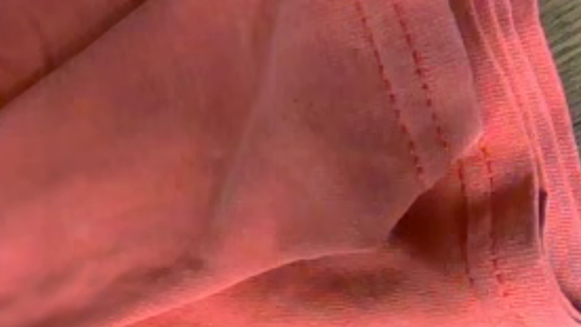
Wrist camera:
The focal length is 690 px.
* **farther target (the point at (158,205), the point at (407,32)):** The point at (158,205).
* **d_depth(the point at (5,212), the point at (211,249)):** 3.1 centimetres.
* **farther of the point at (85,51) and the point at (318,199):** The point at (85,51).
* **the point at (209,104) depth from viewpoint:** 15.8 centimetres.
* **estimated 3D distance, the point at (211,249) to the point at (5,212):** 7.1 centimetres.
